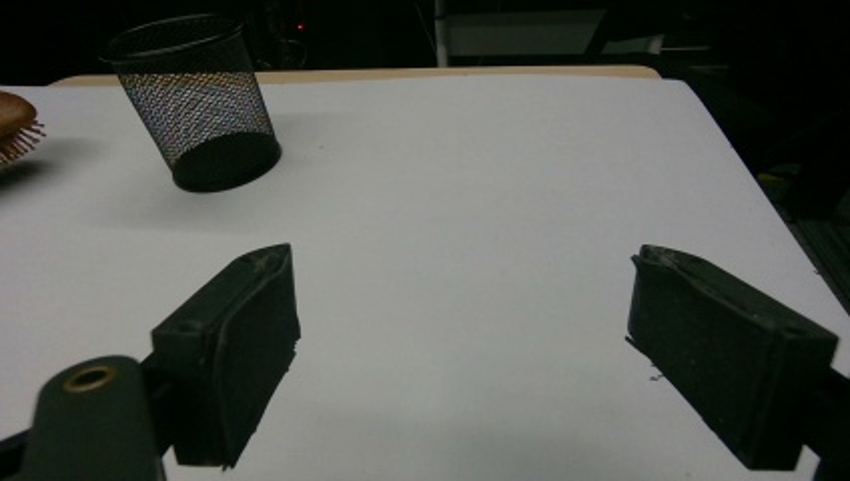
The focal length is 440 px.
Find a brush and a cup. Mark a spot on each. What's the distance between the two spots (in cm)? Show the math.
Brush: pixel (23, 133), depth ~ 34.9 cm
Cup: pixel (179, 57), depth ~ 25.6 cm
Offset across the image ~ 18.0 cm
Depth offset = 34.9 - 25.6 = 9.3 cm
Straight-line distance = sqrt(offset across the image**2 + depth offset**2) = sqrt(18.0**2 + 9.3**2) = 20.3 cm
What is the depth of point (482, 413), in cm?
16.9
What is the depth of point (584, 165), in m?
0.296
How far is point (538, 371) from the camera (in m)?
0.181
